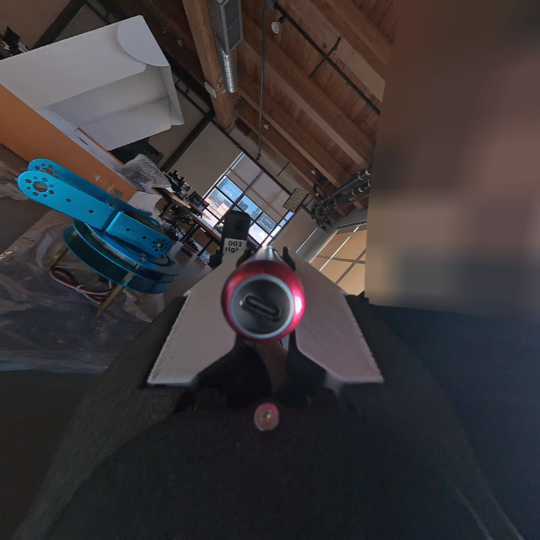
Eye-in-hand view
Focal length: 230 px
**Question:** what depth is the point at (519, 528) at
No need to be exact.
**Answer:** ~15 cm

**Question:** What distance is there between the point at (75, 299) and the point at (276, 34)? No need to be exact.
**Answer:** ~458 cm

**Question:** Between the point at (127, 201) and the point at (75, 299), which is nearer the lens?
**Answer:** the point at (75, 299)

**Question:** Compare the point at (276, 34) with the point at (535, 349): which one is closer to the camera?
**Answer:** the point at (535, 349)

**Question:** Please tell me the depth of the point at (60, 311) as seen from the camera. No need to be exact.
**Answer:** ~21 cm

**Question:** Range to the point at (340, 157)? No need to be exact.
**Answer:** ~458 cm

